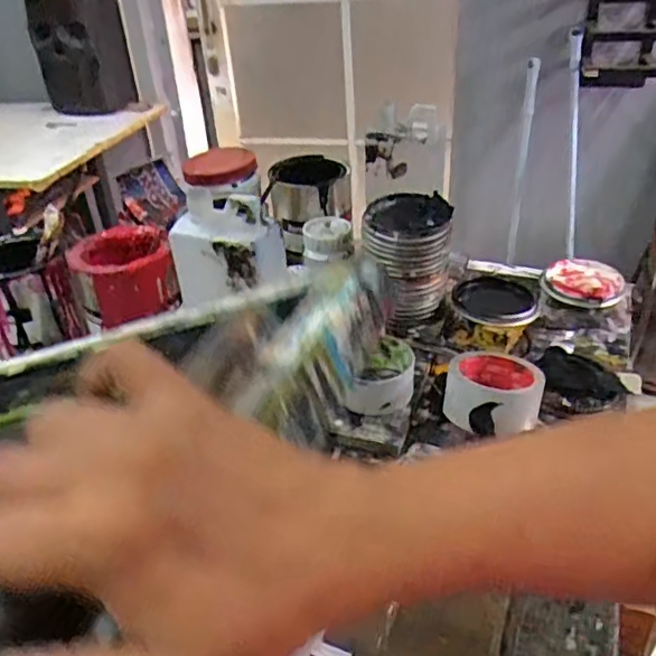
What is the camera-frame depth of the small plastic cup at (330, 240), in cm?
79.3
